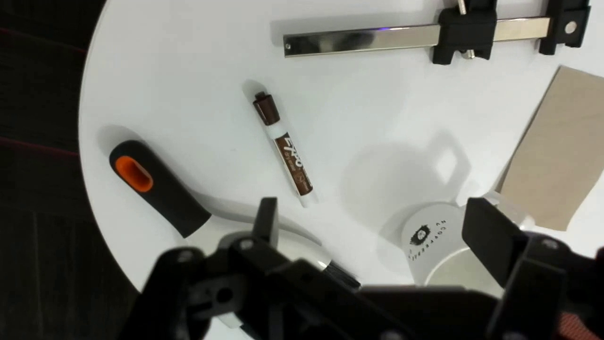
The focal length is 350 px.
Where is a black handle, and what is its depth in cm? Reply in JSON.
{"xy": [137, 165], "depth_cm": 31.5}
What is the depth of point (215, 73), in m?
0.305
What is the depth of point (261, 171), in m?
0.347
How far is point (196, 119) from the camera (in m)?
0.320
